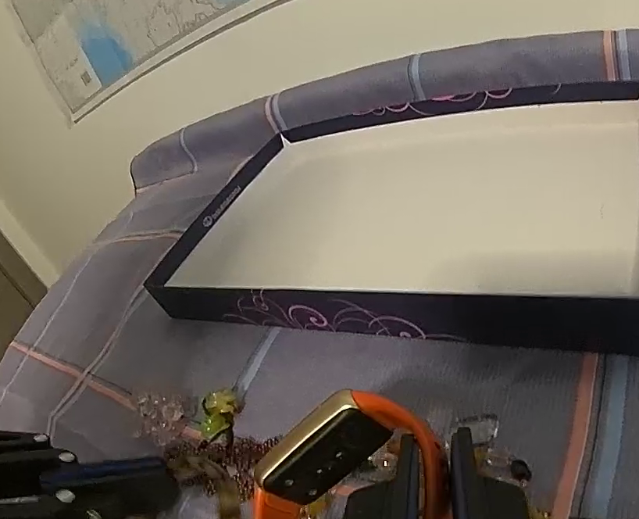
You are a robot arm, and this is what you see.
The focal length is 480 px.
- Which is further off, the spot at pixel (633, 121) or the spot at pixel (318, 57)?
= spot at pixel (318, 57)
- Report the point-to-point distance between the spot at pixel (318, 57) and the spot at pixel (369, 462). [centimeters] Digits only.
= 41.1
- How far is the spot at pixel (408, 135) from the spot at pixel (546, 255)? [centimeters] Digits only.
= 17.2
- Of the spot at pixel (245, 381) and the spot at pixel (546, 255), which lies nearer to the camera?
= spot at pixel (546, 255)
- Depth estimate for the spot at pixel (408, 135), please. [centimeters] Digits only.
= 34.5
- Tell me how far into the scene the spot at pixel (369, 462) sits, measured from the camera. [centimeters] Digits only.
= 13.8
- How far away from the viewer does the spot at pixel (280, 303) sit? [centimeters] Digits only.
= 23.7
